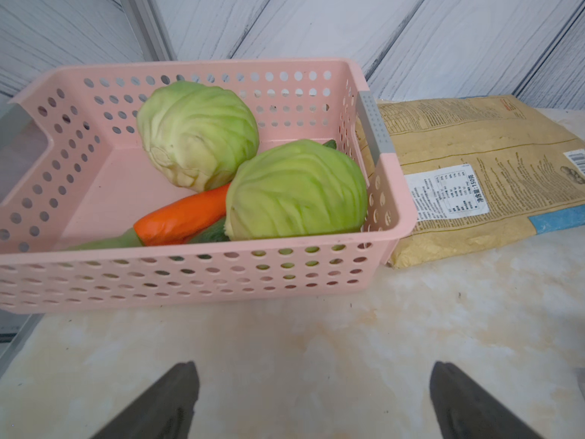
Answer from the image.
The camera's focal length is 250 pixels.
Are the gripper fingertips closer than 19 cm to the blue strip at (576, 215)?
No.
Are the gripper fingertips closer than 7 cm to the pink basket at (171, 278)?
No.
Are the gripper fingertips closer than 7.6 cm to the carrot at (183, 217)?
No.
